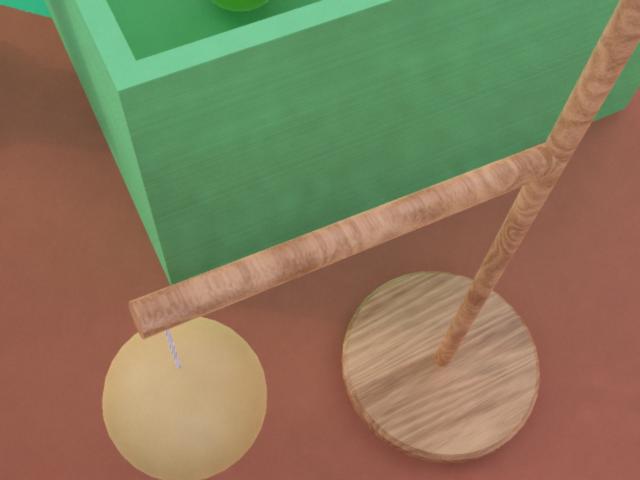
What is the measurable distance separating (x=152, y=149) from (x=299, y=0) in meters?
0.34

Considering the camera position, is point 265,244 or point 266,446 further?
point 265,244

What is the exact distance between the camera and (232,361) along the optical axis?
11.74 inches

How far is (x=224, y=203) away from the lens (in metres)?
0.47

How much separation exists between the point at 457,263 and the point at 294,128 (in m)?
0.19

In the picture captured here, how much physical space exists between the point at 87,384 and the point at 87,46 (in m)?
0.22

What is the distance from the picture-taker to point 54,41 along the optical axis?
64.6cm

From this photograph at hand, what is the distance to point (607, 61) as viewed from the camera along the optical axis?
0.823ft

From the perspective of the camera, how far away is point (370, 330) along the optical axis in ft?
1.71

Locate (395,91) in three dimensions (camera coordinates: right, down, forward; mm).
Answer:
(45, -88, 456)

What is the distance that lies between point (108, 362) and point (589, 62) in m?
0.37

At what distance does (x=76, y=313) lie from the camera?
1.741 feet

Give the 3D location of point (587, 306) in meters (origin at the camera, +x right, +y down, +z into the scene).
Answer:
(0.192, 0.048, 0.553)

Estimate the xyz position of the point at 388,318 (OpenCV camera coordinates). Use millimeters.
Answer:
(47, 54, 525)

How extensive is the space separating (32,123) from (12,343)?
184 millimetres

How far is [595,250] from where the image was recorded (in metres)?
0.57

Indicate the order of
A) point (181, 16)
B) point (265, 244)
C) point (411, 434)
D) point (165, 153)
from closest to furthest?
point (165, 153) → point (411, 434) → point (265, 244) → point (181, 16)

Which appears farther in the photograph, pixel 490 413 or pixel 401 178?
pixel 401 178

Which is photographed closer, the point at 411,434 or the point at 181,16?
the point at 411,434

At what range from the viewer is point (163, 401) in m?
0.28

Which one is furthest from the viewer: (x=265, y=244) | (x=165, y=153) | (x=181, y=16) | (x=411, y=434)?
(x=181, y=16)

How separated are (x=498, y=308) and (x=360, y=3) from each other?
24.7 centimetres

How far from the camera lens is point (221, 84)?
378 mm
